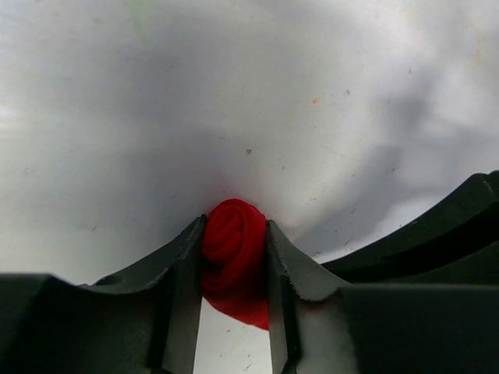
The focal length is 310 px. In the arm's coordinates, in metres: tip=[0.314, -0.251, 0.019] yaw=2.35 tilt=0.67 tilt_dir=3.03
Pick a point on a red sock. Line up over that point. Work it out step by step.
Red sock: at (235, 276)
Spot straight below the gripper: (236, 225)
Gap right in the picture ~ -0.013 m
Gap up in the picture ~ -0.006 m
Picture right, in the arm's axes = (cos(yaw), sin(yaw)) = (cos(2.35), sin(2.35)) = (-0.703, 0.711)
Picture up, in the arm's axes = (-sin(yaw), cos(yaw)) = (-0.711, -0.703)
Move = gap right * picture right + gap up * picture up = -0.013 * (-0.703, 0.711) + (-0.006) * (-0.711, -0.703) = (0.013, -0.005) m
New position = tip + move = (0.314, -0.251) + (0.013, -0.005) = (0.327, -0.256) m
Distance to move = sqrt(0.013**2 + (-0.005)**2) = 0.014 m
Lined up before moving (within 0.02 m)? 0.014 < 0.02, so yes
